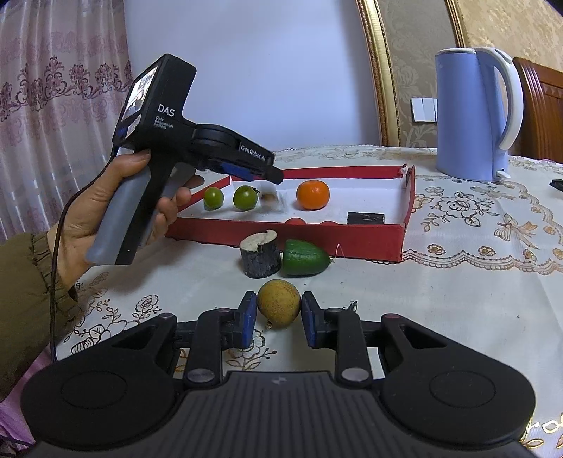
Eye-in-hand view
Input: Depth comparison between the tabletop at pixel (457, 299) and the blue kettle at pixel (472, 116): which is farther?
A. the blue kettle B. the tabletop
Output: A
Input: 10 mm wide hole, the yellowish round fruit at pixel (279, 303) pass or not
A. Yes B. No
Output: B
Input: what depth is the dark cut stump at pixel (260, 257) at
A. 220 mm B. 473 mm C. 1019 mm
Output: A
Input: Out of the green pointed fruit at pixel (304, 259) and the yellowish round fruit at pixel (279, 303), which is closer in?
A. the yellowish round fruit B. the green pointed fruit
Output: A
